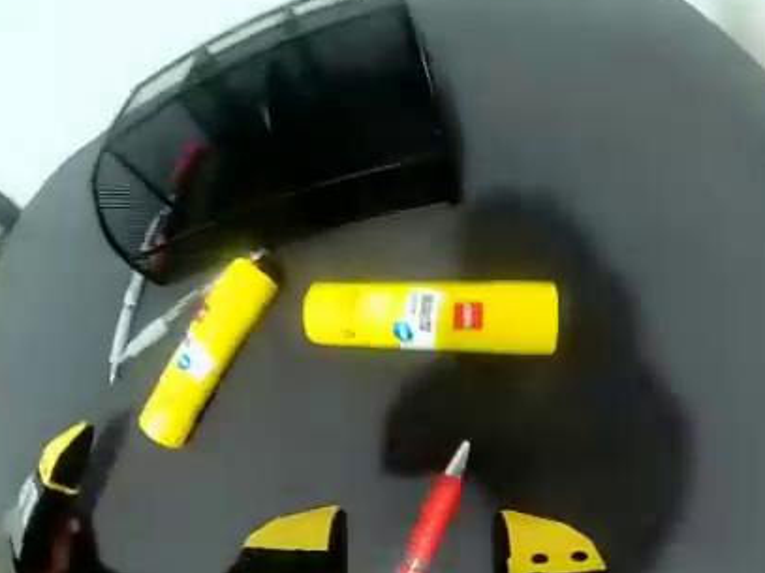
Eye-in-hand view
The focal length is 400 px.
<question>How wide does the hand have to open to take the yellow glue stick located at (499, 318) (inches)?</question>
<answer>It's about 1.1 in across.</answer>
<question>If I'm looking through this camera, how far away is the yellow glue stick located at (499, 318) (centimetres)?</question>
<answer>The depth is 15.6 cm.</answer>
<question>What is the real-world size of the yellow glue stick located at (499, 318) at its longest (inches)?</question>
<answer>About 4.4 in.</answer>
